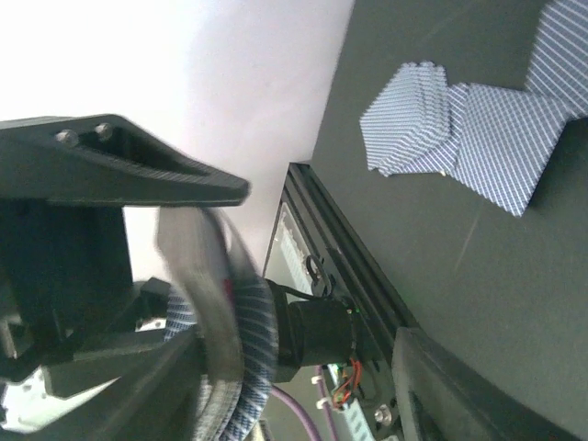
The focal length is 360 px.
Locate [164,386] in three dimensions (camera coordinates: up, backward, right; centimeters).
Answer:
(-3.1, -6.8, -2.4)

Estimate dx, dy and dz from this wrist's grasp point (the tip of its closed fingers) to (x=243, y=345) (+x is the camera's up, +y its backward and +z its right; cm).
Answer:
(0.0, -0.2, -1.6)

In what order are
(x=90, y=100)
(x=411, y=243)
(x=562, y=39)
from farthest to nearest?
(x=90, y=100), (x=411, y=243), (x=562, y=39)

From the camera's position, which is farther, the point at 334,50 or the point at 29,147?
the point at 334,50

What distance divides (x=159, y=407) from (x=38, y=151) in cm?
9.8

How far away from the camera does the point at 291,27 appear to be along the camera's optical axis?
1.567ft

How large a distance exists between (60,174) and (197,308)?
68mm

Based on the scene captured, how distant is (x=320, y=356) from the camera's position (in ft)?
1.099

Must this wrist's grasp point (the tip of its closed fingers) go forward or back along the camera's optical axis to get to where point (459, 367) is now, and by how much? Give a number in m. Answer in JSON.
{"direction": "back", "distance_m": 0.028}

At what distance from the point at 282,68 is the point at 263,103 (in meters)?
0.056

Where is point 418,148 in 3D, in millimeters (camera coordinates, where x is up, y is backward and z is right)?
(59, -290, 104)

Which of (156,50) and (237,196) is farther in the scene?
(156,50)

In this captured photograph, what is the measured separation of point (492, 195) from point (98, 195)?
21.1 centimetres

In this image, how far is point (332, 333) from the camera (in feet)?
1.104

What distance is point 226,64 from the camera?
486mm

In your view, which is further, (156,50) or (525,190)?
(156,50)

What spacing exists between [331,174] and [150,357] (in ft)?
1.310

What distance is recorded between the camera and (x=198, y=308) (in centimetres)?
9.5

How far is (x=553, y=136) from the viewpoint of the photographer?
180 millimetres

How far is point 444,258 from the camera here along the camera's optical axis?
0.263 meters

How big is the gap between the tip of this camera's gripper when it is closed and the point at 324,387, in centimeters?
36.5

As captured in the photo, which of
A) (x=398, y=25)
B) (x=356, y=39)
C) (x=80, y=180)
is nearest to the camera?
(x=80, y=180)

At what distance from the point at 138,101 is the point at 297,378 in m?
0.446

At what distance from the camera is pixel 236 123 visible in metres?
0.537

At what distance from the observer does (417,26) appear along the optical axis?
0.303 metres

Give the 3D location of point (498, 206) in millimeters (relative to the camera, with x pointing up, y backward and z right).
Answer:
(10, -221, 129)

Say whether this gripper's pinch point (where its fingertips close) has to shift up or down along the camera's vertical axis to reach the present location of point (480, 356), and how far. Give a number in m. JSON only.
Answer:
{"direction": "down", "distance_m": 0.053}
